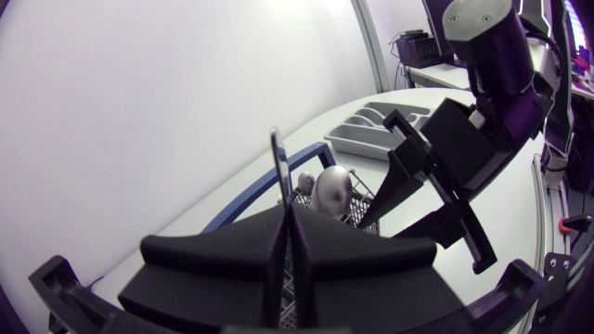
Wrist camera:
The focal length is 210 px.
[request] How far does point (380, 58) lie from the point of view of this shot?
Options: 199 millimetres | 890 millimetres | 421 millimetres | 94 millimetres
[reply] 890 millimetres
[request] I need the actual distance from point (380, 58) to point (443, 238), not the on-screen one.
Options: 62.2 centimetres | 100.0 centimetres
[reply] 100.0 centimetres
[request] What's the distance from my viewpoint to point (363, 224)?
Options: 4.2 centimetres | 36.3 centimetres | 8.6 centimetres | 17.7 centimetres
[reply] 17.7 centimetres
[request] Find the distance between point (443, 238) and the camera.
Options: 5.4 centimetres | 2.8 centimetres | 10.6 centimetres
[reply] 10.6 centimetres
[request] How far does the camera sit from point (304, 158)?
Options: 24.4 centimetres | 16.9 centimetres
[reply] 24.4 centimetres
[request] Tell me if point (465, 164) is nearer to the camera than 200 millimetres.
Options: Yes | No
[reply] Yes
